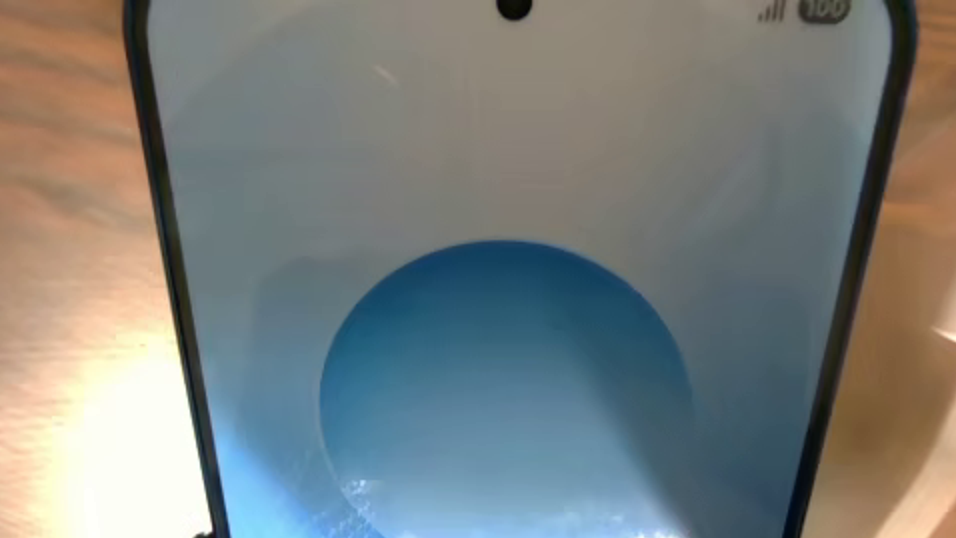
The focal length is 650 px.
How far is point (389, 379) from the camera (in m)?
0.075
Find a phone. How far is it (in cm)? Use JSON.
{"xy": [515, 203], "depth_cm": 6.7}
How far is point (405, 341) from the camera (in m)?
0.073
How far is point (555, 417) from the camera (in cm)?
7.7
